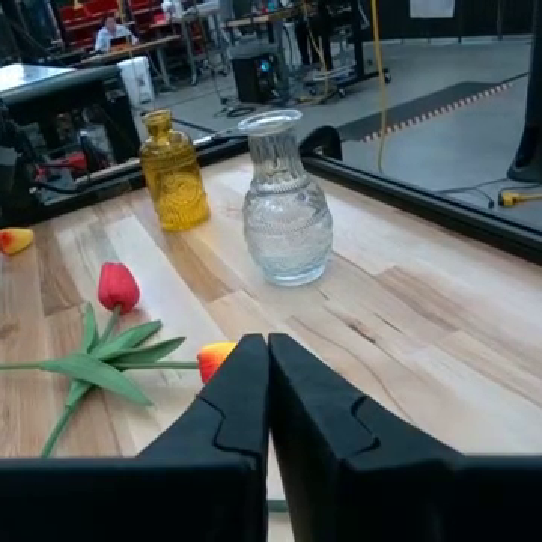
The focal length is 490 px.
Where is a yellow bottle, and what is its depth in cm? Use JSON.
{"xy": [169, 157], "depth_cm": 52.6}
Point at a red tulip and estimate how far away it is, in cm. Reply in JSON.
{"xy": [118, 292], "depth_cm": 40.7}
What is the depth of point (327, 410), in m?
0.068
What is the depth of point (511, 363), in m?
0.284
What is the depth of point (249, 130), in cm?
35.8
